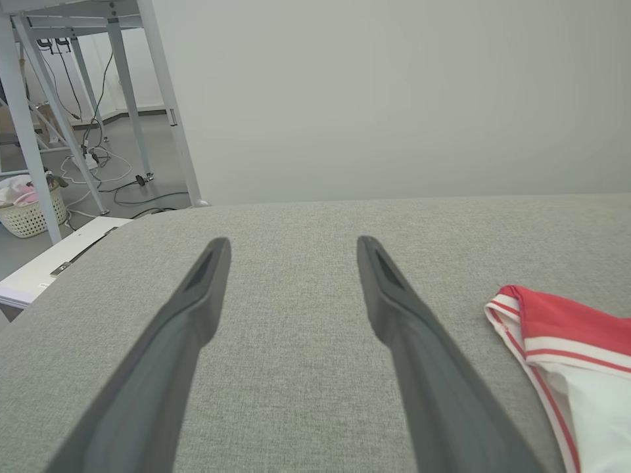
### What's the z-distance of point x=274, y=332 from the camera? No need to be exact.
259 mm.

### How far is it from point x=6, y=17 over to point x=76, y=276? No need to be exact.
Close to 848 mm.

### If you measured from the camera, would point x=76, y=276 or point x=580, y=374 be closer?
Point x=580, y=374, by the look of it.

